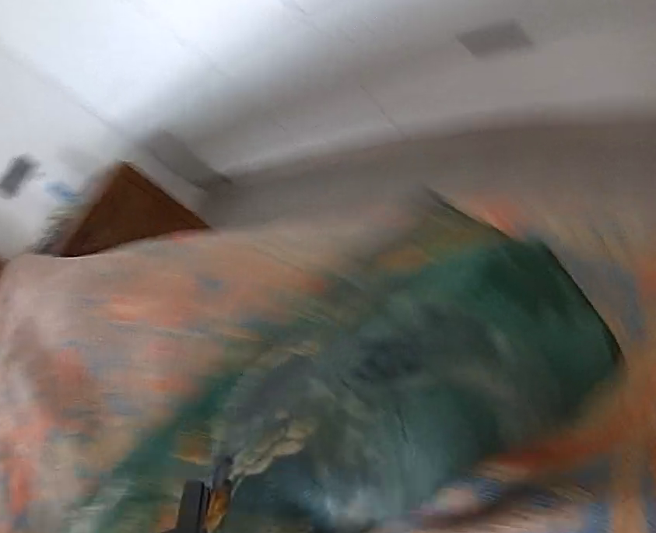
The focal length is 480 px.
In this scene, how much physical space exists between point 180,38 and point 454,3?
75.9cm

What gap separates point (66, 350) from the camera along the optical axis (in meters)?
0.375

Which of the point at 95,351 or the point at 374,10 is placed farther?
the point at 374,10

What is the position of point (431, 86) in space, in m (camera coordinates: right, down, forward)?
(0.243, -0.407, 1.013)

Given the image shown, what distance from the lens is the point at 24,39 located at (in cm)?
139.6

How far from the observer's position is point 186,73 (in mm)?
1331

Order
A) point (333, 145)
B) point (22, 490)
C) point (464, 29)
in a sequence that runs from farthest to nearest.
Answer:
1. point (333, 145)
2. point (464, 29)
3. point (22, 490)

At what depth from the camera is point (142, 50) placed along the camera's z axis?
1289 millimetres

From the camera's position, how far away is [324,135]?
1342 millimetres

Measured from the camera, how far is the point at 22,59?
1.503 m

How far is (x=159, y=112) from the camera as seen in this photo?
157.4 centimetres

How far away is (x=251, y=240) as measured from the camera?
0.284 m

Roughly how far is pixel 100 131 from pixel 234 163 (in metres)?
0.598

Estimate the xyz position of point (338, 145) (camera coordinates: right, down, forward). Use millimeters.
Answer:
(40, -347, 1345)

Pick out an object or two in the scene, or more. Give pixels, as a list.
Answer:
- jacket sleeve [391,390]

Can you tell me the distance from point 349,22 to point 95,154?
1.239 m

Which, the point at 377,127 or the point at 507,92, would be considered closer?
the point at 507,92

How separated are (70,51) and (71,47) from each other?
0.084 feet
